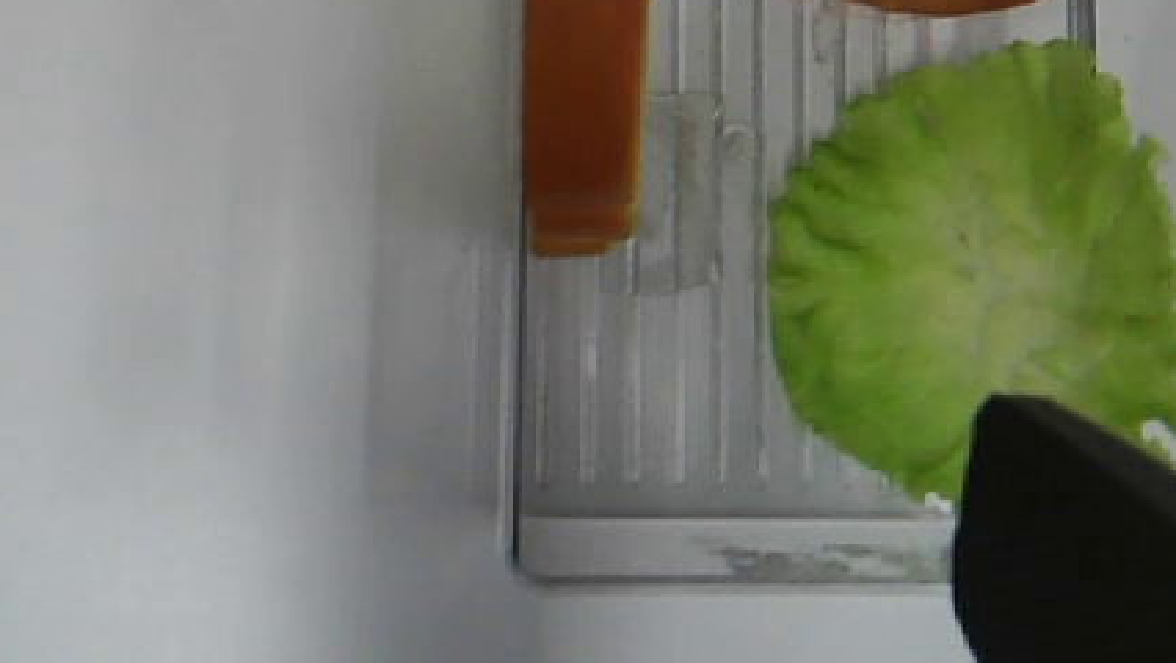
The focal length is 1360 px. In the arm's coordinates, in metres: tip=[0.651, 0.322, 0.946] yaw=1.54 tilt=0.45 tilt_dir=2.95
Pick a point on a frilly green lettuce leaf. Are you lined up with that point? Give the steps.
Frilly green lettuce leaf: at (978, 238)
Spot straight below the gripper: (321, 343)
Offset right in the image: about 0.160 m
Offset up in the image: about 0.028 m
Image right, in the arm's axes = (cos(yaw), sin(yaw)) = (cos(1.54), sin(1.54)) = (0.031, 1.000)
Image up, in the arm's axes = (-sin(yaw), cos(yaw)) = (-1.000, 0.031)
Move = offset right * image right + offset up * image up = 0.160 * (0.031, 1.000) + 0.028 * (-1.000, 0.031) = (-0.023, 0.161) m
Target = tip + move = (0.651, 0.322) + (-0.023, 0.161) = (0.628, 0.483) m
Length of the move = sqrt((-0.023)^2 + 0.161^2) = 0.163 m
Lined up (within 0.02 m)? 0.163 >= 0.02, so no
